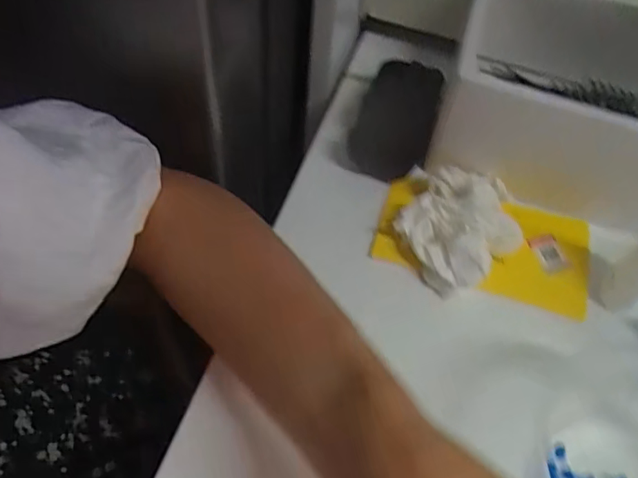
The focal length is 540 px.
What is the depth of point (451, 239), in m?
0.33
